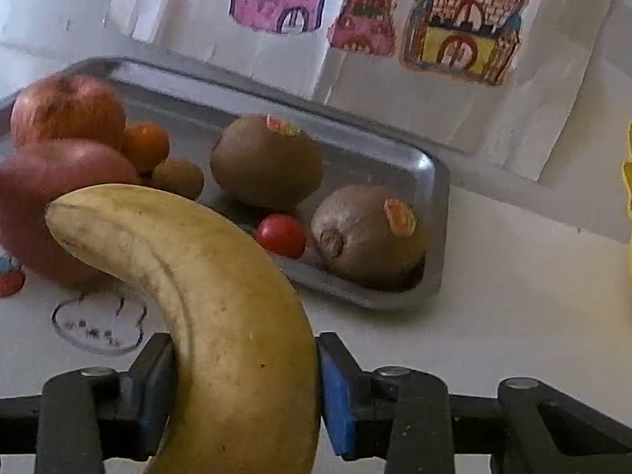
- Viewing this image upside down (turned, not mirrored), which side of the cherry tomato near (280, 233) is the red apple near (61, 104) on, left or right?
- right
- If the camera pans right, does the red apple leave the frame earlier or later than whatever is at the centre right now?
- earlier
- Measuring distance in pixels from the image's bottom edge, which of the red apple or the cherry tomato near (280, 233) is closer?
- the cherry tomato
